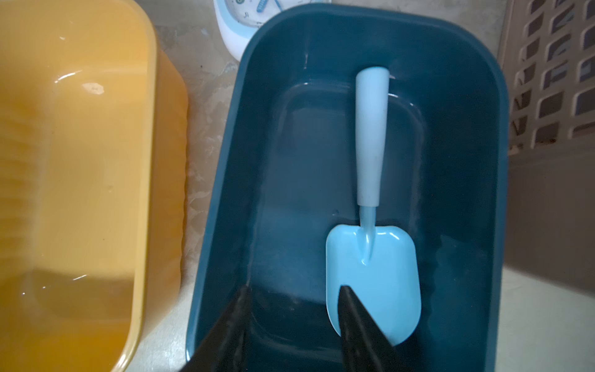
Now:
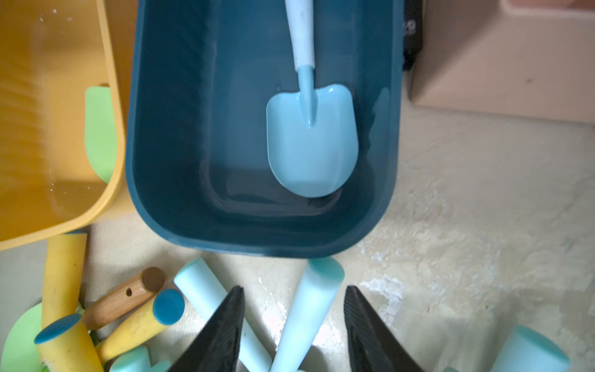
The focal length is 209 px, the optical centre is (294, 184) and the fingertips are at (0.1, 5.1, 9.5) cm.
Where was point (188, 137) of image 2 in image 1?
[238, 261]
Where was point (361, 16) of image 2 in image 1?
[426, 163]
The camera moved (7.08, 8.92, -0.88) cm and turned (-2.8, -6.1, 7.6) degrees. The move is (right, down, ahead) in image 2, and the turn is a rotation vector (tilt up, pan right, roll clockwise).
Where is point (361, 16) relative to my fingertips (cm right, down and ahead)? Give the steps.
In image 1: (426, 163)
Lens distortion: small, but non-square pixels can throw off triangulation
Depth by eye ≈ 17.4 cm
Right of the camera ≈ 5.7 cm
Down from the camera ≈ -13.0 cm
Offset = (right, down, depth) − fingertips = (5.7, -13.0, 17.4) − (0.1, 5.1, 9.5) = (5.6, -18.1, 7.9) cm
Between the fingers? no
